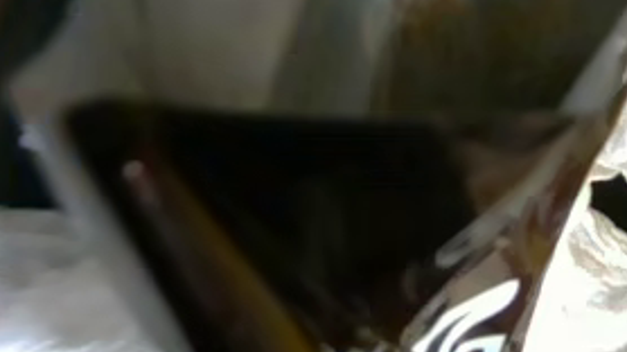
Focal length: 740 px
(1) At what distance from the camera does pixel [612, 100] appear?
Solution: Estimated at 8.9 cm.
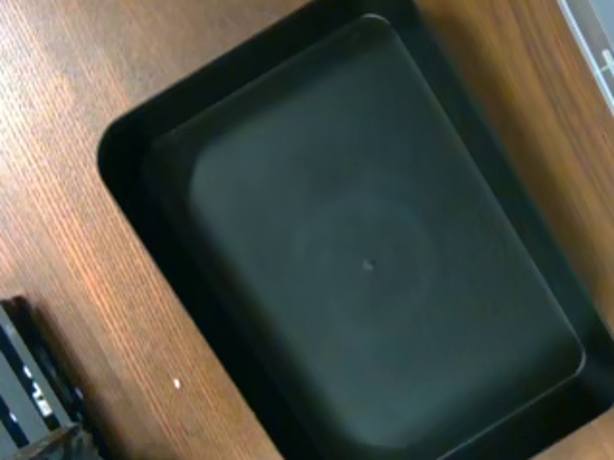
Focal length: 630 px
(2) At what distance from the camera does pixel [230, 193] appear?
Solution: Estimated at 37.4 cm.
